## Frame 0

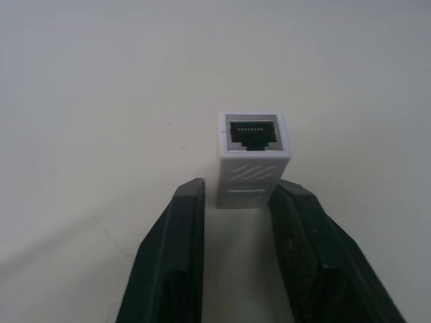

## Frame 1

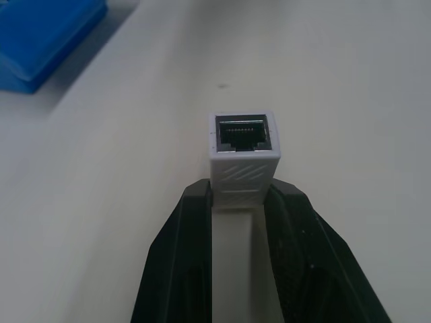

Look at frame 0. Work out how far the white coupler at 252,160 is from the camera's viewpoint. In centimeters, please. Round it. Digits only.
8
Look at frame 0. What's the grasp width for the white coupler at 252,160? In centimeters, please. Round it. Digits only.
2
